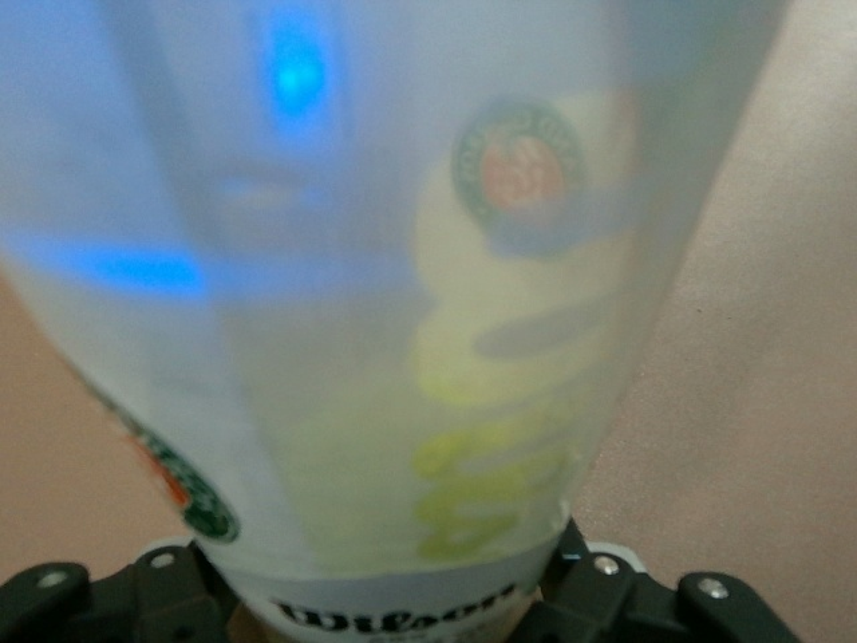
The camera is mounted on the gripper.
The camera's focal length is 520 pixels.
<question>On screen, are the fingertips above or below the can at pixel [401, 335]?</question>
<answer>below</answer>
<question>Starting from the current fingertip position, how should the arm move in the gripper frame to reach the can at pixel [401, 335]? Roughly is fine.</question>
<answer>right: 0 cm / up: 7 cm / back: 7 cm</answer>
